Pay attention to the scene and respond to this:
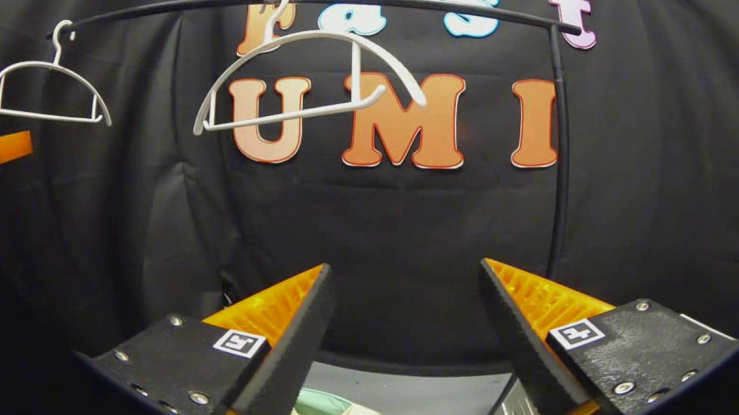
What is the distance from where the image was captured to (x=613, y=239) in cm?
68.2

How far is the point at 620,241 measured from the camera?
26.82 inches

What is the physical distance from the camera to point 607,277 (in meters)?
0.73

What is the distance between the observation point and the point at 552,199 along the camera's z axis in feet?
2.17

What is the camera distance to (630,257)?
69.4 cm

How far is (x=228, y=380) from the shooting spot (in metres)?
0.06

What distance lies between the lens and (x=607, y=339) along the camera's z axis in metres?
0.06

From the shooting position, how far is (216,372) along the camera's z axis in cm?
6.5

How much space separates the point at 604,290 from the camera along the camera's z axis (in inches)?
29.42
